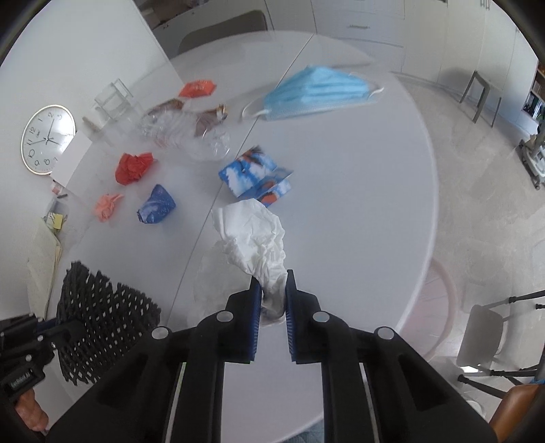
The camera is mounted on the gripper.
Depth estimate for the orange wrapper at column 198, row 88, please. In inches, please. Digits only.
13.9

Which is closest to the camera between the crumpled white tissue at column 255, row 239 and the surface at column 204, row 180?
crumpled white tissue at column 255, row 239

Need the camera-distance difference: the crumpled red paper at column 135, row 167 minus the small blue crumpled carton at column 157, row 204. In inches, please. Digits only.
1.9

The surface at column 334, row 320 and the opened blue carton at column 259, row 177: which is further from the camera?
opened blue carton at column 259, row 177

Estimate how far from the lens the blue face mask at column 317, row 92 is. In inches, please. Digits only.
9.5

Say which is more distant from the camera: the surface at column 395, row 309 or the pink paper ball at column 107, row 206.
pink paper ball at column 107, row 206

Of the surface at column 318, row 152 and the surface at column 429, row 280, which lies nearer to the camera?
surface at column 318, row 152

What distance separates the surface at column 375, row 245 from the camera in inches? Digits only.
6.9

